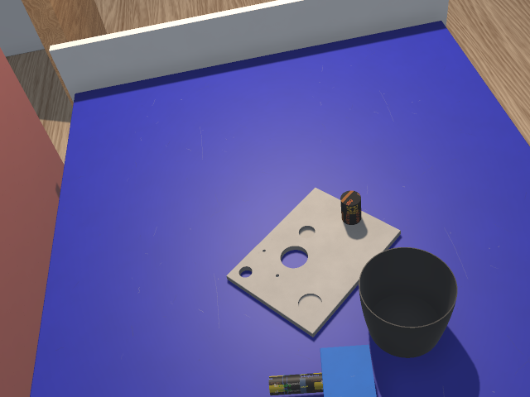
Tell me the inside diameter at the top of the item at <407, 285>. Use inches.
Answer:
4
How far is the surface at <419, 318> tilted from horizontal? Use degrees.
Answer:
0
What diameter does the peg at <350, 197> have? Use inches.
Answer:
1
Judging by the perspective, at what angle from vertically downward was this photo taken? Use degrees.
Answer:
43
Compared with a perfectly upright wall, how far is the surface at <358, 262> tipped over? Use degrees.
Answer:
90
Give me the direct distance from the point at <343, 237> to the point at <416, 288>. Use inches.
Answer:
5
